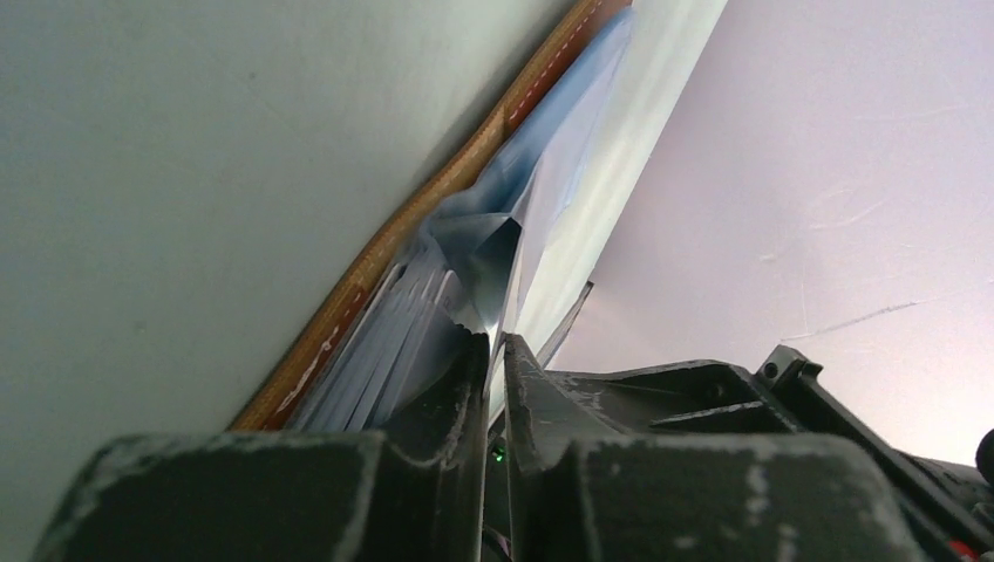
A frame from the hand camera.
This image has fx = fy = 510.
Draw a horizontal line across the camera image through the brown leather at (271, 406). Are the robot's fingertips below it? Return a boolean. false
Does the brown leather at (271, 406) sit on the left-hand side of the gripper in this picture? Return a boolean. true
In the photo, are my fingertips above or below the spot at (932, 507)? above
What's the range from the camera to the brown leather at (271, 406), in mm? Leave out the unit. 81
